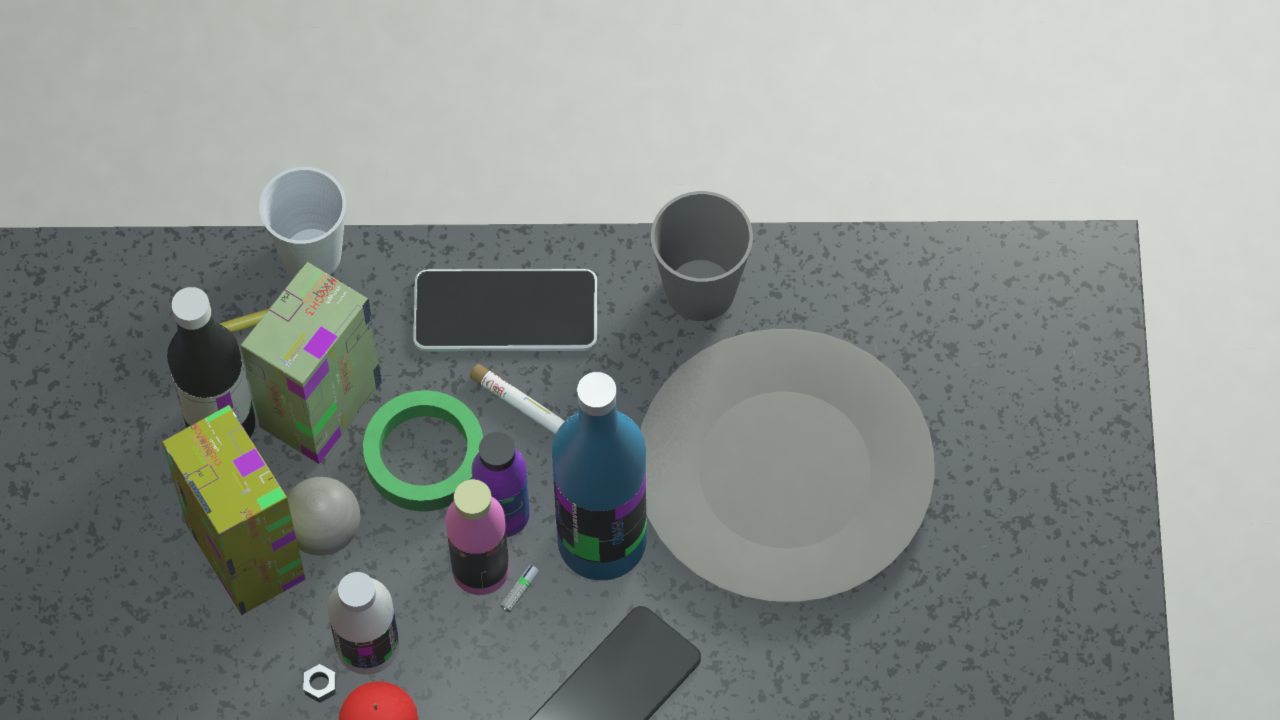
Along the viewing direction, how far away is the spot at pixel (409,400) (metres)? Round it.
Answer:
Roughly 3.1 meters.
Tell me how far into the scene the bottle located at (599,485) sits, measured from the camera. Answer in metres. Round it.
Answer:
About 2.9 meters.
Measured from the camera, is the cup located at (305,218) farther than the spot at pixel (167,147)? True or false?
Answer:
false
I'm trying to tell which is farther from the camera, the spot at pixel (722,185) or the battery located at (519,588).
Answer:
The spot at pixel (722,185) is further.
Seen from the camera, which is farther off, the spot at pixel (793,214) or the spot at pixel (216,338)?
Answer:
The spot at pixel (793,214) is the more distant one.
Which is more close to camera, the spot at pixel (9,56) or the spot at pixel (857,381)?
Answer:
Closer: the spot at pixel (857,381)
